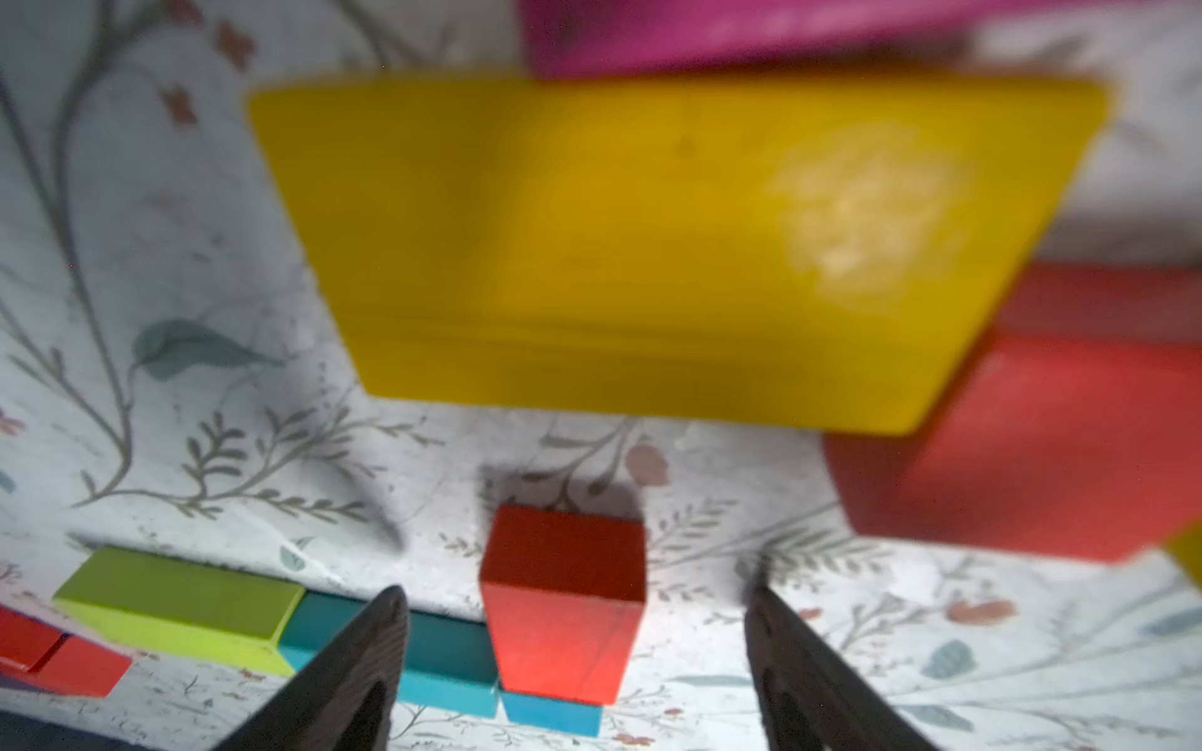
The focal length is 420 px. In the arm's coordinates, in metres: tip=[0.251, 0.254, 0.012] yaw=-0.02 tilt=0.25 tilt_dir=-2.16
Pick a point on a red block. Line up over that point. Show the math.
Red block: pixel (562, 637)
Spot straight below the gripper: (585, 607)
Gap right in the image ≈ -0.003 m
Gap up in the image ≈ 0.007 m, ignoring height (the point only appears below the landing spot because of the viewpoint)
Image right, in the arm's axes = (cos(yaw), sin(yaw)) = (cos(-0.02), sin(-0.02)) = (1.000, -0.020)
Image up, in the arm's axes = (-sin(yaw), cos(yaw)) = (0.020, 1.000)
Move = gap right · image right + gap up · image up = -0.003 · (1.000, -0.020) + 0.007 · (0.020, 1.000) = (-0.003, 0.007) m
Goal = tip + move = (0.251, 0.254) + (-0.003, 0.007) = (0.248, 0.261) m
Distance to move = √((-0.003)² + 0.007²) = 0.008 m
Lined up before the move (within 0.02 m)? 0.008 < 0.02, so yes
